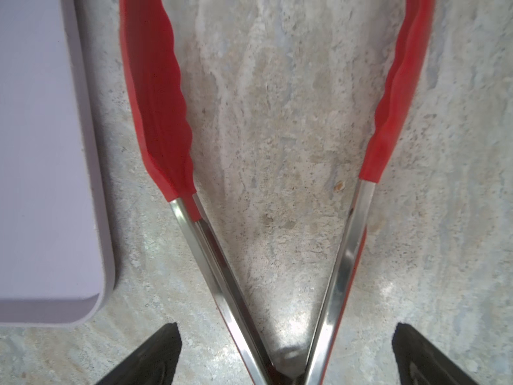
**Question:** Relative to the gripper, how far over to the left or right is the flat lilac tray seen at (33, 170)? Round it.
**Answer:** Left by 16 cm

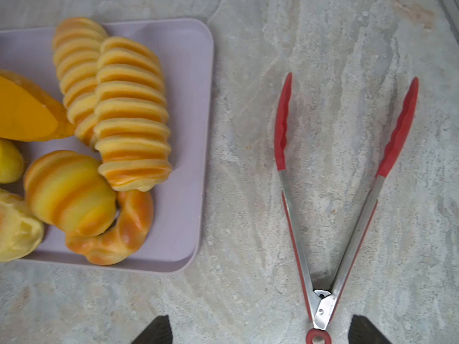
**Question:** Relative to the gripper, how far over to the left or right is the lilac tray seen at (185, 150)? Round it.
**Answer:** Left by 8 cm

